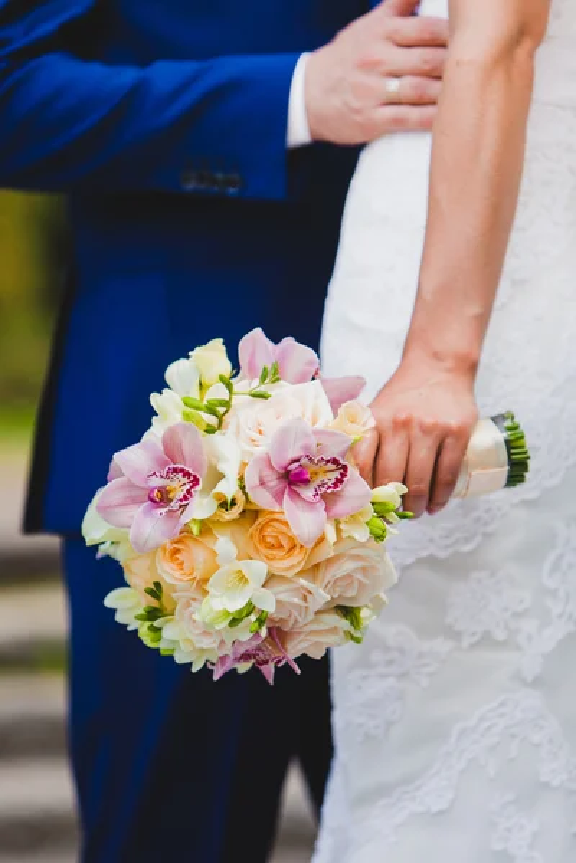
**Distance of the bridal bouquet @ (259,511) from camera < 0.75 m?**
No.

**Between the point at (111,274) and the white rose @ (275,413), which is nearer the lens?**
The white rose @ (275,413).

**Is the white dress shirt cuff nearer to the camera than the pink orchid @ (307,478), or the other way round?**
The pink orchid.

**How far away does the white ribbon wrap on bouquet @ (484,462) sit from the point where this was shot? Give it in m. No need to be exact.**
1.6 m.

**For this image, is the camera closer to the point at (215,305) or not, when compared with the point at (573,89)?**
No.

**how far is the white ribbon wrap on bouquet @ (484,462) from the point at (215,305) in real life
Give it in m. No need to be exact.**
0.5 m.

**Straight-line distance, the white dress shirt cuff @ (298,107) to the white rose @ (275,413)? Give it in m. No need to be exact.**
0.5 m.

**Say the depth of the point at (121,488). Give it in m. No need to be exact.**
1.6 m.

